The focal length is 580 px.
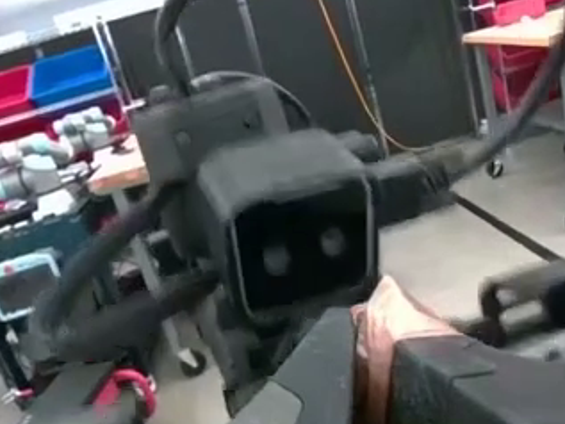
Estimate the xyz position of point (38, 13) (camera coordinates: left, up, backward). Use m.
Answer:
(1.907, 1.551, -4.574)

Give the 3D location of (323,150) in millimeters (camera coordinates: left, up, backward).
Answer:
(-14, 20, -193)

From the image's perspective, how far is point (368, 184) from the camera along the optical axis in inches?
7.04

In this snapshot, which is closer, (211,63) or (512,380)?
(512,380)

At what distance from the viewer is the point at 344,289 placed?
18.6 centimetres

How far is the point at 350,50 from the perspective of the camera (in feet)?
15.054

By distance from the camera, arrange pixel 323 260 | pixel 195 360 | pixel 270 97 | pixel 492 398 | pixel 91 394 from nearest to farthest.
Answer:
pixel 492 398, pixel 323 260, pixel 270 97, pixel 91 394, pixel 195 360

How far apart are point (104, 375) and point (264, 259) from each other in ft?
7.246

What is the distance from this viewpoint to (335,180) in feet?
0.574

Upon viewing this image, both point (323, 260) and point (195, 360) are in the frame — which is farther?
point (195, 360)

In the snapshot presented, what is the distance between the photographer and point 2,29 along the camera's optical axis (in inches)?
181.04

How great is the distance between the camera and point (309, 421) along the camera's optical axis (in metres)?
0.064

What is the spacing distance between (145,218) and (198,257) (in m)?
0.026

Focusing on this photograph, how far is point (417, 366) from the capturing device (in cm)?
7.4

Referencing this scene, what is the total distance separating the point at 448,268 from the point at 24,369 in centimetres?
209.8

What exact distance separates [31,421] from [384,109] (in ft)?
11.693

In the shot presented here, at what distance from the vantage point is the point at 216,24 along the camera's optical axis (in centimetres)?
447.8

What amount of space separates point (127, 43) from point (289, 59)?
124.1 cm

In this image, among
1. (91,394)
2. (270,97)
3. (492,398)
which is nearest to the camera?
(492,398)

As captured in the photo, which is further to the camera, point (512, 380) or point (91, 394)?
point (91, 394)

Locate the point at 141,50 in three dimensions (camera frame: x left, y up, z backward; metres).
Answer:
(1.061, 1.215, -4.408)

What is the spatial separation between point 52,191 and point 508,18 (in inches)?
109.87

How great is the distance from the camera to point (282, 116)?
231mm
